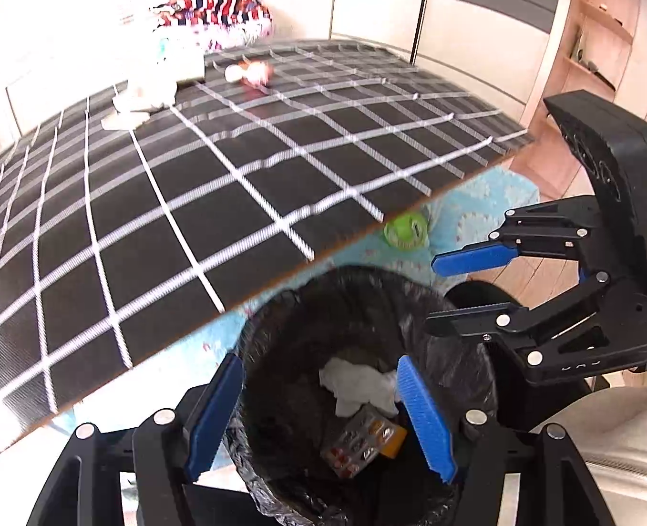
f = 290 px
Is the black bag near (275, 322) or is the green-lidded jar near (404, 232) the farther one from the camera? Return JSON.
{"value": "green-lidded jar"}
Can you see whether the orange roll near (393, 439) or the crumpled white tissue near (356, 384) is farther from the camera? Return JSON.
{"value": "crumpled white tissue"}
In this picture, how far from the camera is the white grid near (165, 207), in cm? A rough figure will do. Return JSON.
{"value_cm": 13}
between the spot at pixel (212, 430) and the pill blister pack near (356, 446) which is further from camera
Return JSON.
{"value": "pill blister pack near (356, 446)"}
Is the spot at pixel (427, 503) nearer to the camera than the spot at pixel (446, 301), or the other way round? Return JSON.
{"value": "spot at pixel (427, 503)"}
